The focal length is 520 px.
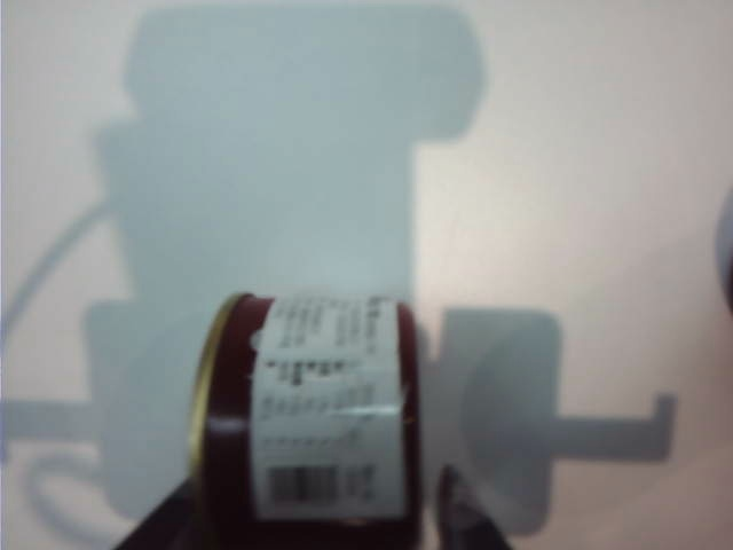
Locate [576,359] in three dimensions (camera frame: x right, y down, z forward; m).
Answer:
(0.051, 0.021, 0.132)

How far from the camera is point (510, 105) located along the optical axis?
122mm

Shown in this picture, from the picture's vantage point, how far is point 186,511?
0.282 ft

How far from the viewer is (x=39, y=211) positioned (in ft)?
0.432

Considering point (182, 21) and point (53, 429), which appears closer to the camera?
point (182, 21)

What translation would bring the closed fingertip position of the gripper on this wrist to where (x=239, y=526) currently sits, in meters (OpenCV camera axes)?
(-0.012, 0.001, -0.013)

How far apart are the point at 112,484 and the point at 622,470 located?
138 millimetres

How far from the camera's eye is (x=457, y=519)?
89 millimetres

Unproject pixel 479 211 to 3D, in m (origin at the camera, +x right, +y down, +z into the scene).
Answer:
(0.025, -0.016, 0.127)

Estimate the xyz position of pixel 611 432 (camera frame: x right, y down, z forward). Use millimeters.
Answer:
(61, 40, 136)

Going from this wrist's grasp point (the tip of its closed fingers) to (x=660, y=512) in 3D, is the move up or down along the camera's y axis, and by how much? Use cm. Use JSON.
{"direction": "down", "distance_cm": 2.5}

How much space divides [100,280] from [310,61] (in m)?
0.077

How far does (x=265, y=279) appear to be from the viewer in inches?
5.21

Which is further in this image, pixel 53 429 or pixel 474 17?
pixel 53 429

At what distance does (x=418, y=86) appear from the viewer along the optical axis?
122mm

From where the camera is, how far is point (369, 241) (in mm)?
129

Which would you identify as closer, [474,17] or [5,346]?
[474,17]

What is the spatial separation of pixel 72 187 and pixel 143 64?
0.035 metres

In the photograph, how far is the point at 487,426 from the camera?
13.7 centimetres

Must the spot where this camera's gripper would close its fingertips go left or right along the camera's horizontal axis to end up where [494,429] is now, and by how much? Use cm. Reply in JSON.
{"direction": "right", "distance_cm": 4.0}

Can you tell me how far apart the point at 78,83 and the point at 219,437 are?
0.097m

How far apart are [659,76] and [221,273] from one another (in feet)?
0.373

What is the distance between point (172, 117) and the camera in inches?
4.95

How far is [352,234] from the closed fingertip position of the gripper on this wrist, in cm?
5.9

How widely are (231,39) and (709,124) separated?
11.2cm
